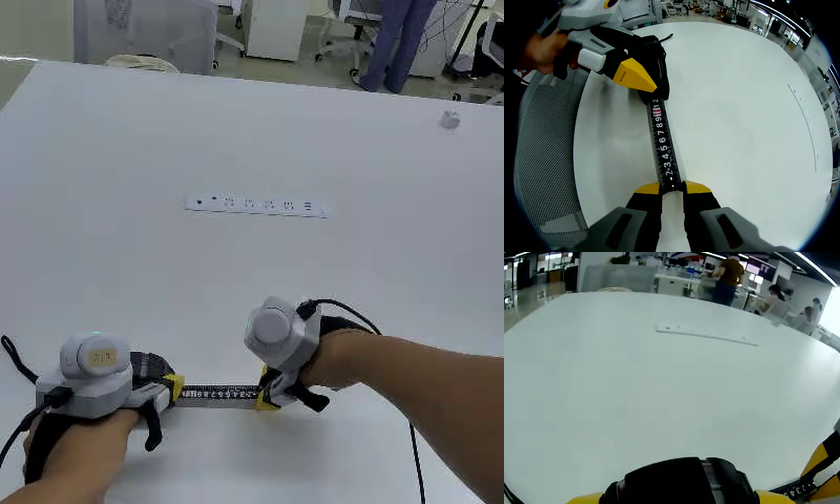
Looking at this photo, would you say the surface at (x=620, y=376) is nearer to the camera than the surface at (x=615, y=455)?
no
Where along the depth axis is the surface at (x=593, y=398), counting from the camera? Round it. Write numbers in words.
twenty-two centimetres
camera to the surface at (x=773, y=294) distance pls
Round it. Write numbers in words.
two hundred sixty-three centimetres
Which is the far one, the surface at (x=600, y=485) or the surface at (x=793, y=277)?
the surface at (x=793, y=277)
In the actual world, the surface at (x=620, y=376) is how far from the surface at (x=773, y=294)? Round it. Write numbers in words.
three hundred twenty-nine centimetres
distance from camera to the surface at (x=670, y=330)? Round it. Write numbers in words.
forty-six centimetres
